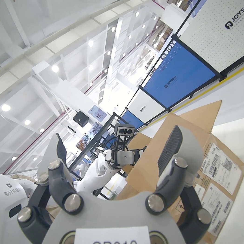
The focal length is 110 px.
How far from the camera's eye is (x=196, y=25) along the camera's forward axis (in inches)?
64.47

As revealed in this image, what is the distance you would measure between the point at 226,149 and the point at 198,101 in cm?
230.9

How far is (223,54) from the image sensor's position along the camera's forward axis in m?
1.706

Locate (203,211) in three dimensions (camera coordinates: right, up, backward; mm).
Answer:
(49, -54, -64)

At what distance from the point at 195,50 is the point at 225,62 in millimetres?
525

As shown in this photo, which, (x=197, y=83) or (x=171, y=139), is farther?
(x=197, y=83)

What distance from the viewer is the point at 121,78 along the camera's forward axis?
6.180 metres

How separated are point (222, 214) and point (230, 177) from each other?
0.100m

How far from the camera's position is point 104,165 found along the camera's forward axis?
1.381 ft

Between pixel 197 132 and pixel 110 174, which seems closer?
pixel 197 132

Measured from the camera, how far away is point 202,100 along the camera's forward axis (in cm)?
213.3

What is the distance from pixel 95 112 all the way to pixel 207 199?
3.689 m

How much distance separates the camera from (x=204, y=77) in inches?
84.62

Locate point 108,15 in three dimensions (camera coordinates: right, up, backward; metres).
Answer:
(-0.502, 3.830, -3.788)

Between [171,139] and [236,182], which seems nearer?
[171,139]

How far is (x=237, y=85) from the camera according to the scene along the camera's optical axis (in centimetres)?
151.8

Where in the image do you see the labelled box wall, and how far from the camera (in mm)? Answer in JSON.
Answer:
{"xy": [217, 166], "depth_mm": 297}

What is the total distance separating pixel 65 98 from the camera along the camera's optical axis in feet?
11.985
